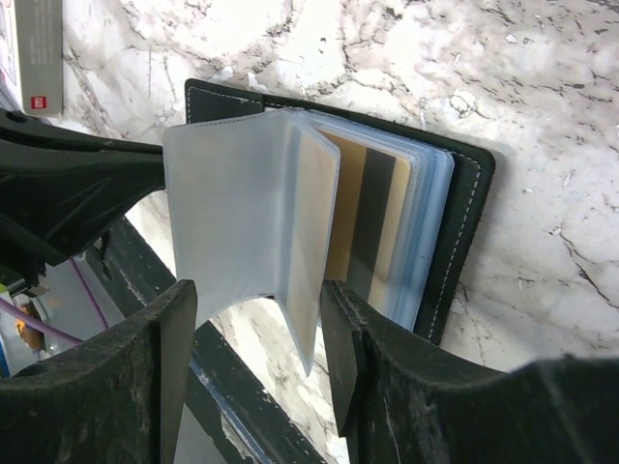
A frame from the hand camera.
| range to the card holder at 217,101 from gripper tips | 10 cm |
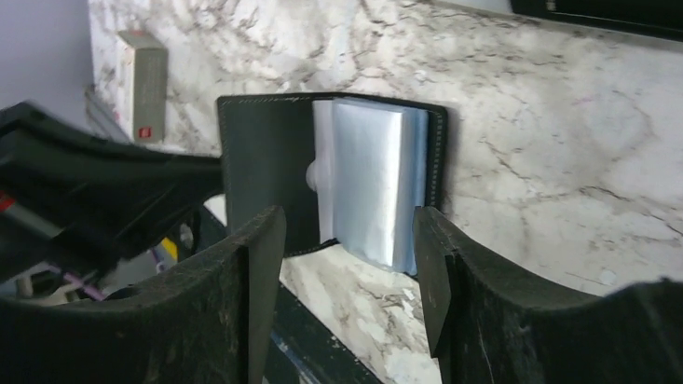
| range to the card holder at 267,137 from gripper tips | 11 cm |
